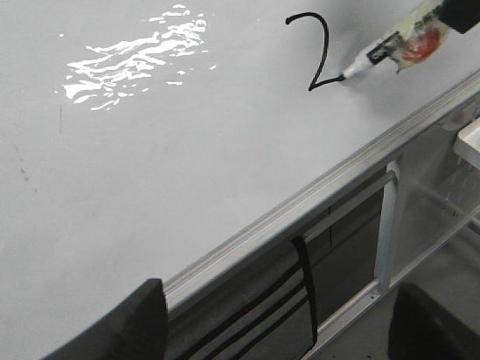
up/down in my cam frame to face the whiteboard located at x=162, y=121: Up
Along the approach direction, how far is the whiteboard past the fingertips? Roughly 0.18 metres
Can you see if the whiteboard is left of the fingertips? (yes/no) Yes
